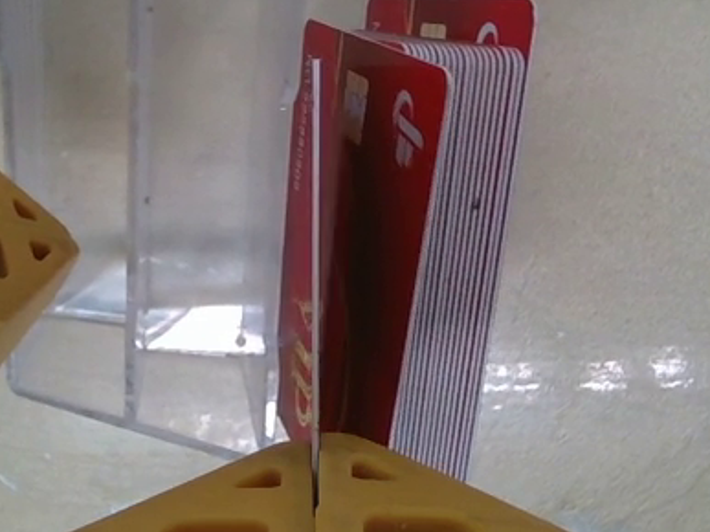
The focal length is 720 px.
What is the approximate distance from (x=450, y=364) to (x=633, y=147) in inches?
3.67

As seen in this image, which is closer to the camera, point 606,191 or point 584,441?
point 606,191

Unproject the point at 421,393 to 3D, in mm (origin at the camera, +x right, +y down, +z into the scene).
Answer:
(10, 20, 117)

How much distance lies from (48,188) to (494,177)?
5.61 inches

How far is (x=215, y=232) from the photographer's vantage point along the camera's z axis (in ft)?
0.652

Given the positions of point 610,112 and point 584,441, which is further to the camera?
point 584,441

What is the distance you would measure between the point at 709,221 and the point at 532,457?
8.0cm

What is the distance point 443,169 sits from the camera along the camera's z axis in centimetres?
10.5

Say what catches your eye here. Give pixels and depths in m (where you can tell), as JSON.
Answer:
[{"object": "red cards", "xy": [457, 237], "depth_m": 0.109}, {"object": "clear case", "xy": [138, 144]}]

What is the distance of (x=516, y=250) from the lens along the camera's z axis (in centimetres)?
19.1

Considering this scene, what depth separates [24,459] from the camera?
23.1 centimetres

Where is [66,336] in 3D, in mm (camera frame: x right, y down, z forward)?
(-87, 21, 215)

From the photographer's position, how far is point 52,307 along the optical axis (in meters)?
0.212

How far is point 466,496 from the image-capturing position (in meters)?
0.078

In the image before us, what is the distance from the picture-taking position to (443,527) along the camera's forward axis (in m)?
0.075

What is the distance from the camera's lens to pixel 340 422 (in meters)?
0.131

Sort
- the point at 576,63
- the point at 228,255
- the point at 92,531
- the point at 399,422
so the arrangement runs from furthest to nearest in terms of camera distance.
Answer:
1. the point at 228,255
2. the point at 576,63
3. the point at 399,422
4. the point at 92,531

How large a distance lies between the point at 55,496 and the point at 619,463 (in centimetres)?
17.3
